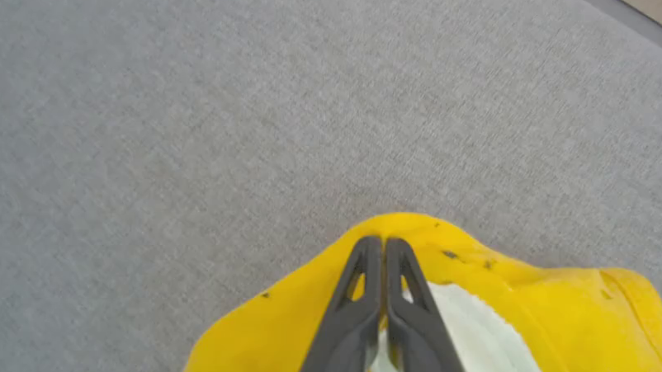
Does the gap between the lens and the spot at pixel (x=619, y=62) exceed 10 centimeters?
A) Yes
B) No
A) Yes
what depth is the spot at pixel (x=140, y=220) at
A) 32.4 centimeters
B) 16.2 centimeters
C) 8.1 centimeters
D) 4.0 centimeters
B) 16.2 centimeters
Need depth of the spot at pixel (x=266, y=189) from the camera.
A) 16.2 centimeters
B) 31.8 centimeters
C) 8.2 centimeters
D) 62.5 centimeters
A) 16.2 centimeters
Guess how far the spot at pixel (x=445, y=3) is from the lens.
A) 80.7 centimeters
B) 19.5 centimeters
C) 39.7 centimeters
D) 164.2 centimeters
B) 19.5 centimeters
